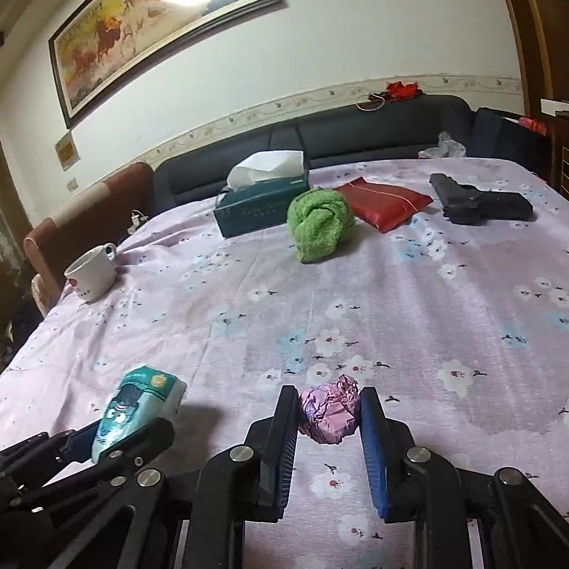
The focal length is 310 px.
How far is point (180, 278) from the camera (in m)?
0.362
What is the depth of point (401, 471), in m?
0.071
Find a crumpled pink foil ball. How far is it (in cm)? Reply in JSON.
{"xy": [331, 413], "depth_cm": 10.6}
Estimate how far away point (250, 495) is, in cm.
6.6
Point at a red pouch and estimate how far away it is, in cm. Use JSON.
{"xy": [384, 203], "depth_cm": 35.4}
